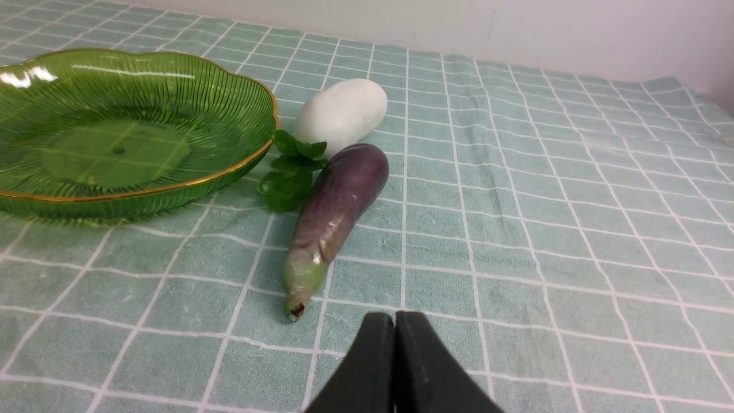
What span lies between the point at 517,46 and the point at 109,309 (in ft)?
2.038

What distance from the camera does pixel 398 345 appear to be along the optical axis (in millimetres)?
98

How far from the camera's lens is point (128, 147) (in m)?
0.420

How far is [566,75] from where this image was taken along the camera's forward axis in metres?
0.727

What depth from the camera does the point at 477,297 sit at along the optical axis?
336 millimetres

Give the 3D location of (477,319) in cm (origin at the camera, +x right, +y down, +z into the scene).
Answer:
(6.2, 6.4, 32.1)

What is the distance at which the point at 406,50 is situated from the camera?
723 mm

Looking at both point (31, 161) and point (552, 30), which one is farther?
point (552, 30)

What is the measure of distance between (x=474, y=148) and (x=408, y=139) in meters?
0.066

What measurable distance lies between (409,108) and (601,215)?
0.230 meters

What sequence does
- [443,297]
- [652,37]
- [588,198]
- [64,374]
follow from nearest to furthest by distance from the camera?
[64,374] → [443,297] → [588,198] → [652,37]

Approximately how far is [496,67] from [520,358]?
0.515 metres

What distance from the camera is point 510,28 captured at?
2.313ft

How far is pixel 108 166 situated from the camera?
0.395m

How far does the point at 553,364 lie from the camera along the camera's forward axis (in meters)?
0.301

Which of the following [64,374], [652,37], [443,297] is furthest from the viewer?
[652,37]

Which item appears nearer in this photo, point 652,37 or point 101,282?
point 101,282

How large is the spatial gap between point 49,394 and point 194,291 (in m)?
0.087

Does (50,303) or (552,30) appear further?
(552,30)

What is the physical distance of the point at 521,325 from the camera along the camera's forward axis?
0.321 m

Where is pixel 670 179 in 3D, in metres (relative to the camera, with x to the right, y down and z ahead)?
(0.286, -0.036, 0.512)

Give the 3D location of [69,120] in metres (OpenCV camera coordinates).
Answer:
(-0.259, -0.080, 0.438)

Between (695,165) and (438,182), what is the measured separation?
0.972 feet
